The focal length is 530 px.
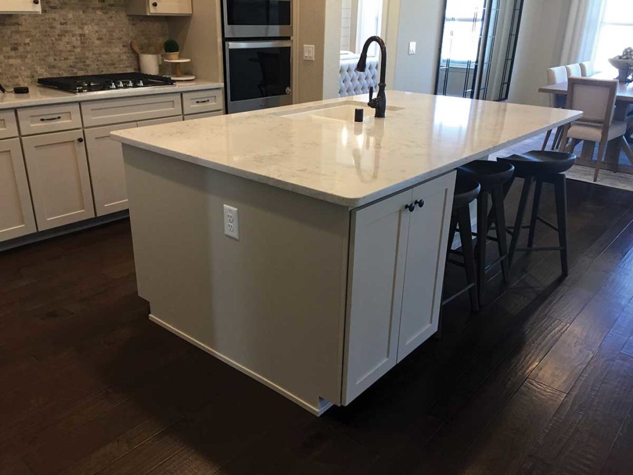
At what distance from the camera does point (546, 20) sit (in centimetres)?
764

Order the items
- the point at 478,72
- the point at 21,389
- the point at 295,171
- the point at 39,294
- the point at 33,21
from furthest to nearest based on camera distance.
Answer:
the point at 478,72, the point at 33,21, the point at 39,294, the point at 21,389, the point at 295,171

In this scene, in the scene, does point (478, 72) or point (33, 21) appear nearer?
point (33, 21)

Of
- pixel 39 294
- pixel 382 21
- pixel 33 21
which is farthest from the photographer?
pixel 382 21

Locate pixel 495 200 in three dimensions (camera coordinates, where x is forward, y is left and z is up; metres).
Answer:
(2.67, -0.90, 0.19)

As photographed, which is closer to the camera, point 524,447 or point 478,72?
point 524,447

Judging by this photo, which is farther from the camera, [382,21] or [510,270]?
[382,21]

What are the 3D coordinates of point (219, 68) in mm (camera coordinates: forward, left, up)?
(4000, 736, 1274)

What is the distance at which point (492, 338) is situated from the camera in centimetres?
247

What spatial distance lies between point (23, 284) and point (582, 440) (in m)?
2.74

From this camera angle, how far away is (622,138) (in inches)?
209

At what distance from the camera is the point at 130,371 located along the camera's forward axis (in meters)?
2.17

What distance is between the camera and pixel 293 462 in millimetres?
1740

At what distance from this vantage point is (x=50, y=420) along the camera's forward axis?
6.21 feet

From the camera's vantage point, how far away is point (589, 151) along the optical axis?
555 centimetres

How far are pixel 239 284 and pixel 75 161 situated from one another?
1.95 metres

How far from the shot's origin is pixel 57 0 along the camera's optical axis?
141 inches

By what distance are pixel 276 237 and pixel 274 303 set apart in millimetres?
265

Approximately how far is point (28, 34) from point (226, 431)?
10.0ft

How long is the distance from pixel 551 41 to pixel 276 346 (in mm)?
7456

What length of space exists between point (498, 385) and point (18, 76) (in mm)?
3475

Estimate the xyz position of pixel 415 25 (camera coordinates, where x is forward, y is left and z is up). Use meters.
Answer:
(5.11, -0.95, 2.04)

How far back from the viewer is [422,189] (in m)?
1.87
